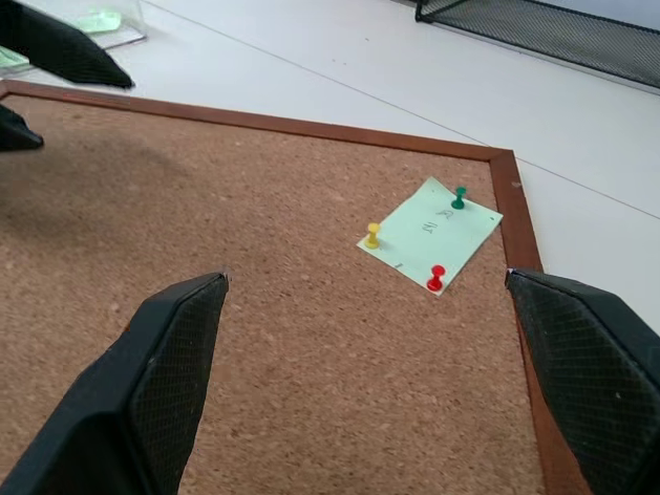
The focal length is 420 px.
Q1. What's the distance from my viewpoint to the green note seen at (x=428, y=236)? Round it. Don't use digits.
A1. Twenty-three centimetres.

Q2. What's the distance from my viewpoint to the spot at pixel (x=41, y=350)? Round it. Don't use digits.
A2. Sixteen centimetres.

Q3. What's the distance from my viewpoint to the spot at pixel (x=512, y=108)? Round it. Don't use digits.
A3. Thirty-six centimetres.

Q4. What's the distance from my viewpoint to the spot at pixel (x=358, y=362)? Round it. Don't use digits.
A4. Seventeen centimetres.

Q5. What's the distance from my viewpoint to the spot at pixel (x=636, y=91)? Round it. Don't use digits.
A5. Forty centimetres.

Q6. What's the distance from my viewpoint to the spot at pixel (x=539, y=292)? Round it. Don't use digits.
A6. Nine centimetres.

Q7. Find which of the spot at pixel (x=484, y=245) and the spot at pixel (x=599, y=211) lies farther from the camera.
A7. The spot at pixel (x=599, y=211).

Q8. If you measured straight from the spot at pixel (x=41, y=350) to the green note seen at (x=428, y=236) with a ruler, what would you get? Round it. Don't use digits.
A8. Nineteen centimetres.

